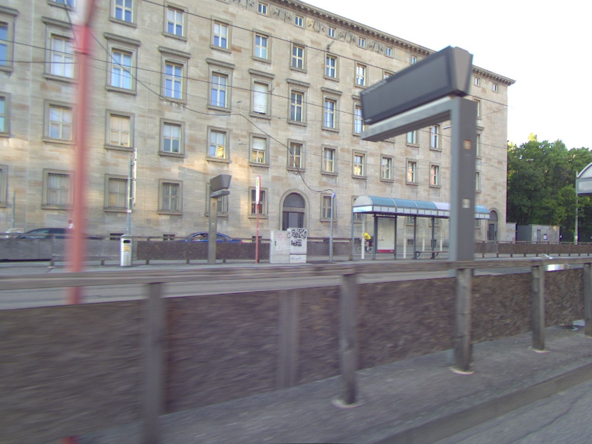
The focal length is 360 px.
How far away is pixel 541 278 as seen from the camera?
446cm

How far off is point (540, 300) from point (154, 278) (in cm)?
945

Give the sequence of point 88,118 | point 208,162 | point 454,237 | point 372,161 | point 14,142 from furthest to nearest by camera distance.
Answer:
point 372,161 > point 208,162 > point 14,142 > point 454,237 > point 88,118

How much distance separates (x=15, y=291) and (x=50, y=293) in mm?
765

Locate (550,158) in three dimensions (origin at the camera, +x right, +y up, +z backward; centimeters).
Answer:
(3720, 895, -5132)

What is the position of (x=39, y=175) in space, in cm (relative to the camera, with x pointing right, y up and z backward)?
(-1599, 281, -2368)

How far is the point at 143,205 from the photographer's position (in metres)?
26.3

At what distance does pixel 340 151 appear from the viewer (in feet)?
110

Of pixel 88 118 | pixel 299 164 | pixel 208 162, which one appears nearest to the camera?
pixel 88 118

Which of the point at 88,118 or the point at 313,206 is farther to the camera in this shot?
the point at 313,206

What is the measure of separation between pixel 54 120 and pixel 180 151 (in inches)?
305

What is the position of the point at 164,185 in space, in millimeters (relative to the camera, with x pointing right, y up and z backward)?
(-9577, 2579, -27105)

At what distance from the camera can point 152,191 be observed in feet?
87.2

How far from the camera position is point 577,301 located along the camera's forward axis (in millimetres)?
4855

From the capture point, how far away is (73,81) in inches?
84.6

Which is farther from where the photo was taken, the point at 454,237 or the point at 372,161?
the point at 372,161

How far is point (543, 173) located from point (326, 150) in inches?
1530

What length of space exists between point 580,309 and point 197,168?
86.0 feet

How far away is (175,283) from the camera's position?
32.6 feet

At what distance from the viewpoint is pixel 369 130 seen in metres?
5.02

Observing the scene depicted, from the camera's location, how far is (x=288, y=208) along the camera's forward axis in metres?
31.6

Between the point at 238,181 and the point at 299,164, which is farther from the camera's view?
the point at 299,164

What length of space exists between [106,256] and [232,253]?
14.6ft
